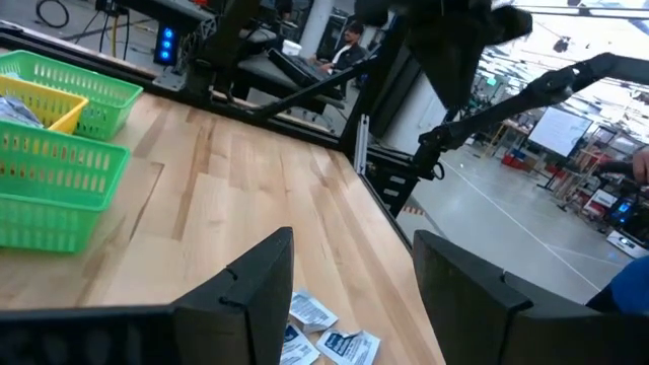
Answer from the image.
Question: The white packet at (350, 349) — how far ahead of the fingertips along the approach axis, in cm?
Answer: ~12.9 cm

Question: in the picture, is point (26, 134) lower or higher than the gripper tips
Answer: Higher

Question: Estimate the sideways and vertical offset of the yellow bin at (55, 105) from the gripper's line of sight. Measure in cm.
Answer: Left: 33.5 cm, then up: 1.2 cm

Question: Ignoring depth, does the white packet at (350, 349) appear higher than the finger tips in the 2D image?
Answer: No

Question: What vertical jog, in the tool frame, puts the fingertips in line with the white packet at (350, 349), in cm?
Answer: Down: 18.3 cm

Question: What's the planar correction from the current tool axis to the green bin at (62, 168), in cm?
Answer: Left: 26.9 cm, then down: 3.7 cm

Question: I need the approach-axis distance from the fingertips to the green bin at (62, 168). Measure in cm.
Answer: ~20.6 cm

